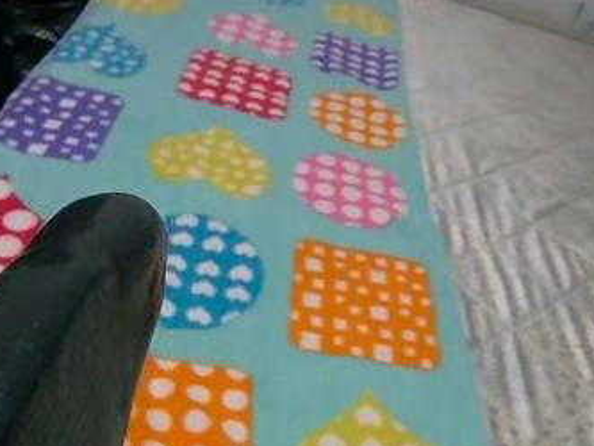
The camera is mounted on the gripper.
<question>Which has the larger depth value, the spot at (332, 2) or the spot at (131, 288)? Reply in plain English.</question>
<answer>The spot at (332, 2) is deeper.</answer>
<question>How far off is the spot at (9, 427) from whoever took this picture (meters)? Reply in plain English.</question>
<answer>0.061 meters or so.</answer>
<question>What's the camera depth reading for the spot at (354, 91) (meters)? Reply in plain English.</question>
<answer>About 0.942 meters from the camera.</answer>
